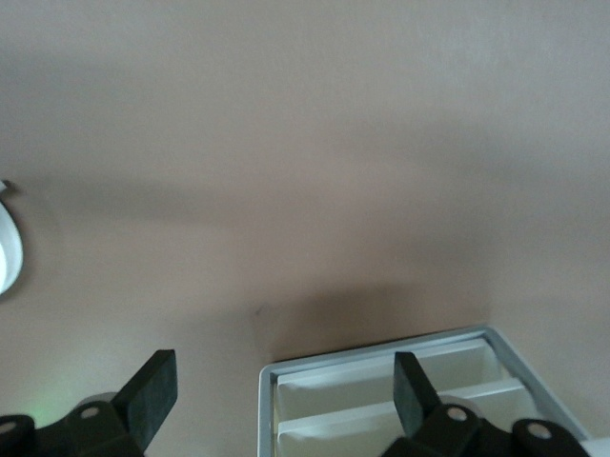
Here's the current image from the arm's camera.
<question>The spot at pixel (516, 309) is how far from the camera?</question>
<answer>43.8 cm</answer>
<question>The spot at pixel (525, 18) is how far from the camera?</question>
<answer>30.3 cm</answer>
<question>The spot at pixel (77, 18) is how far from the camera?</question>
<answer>28.1 cm</answer>
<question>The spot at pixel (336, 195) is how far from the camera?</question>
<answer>35.9 cm</answer>
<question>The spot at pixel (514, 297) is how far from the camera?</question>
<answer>43.0 cm</answer>
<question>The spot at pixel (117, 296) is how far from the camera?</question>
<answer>39.1 cm</answer>
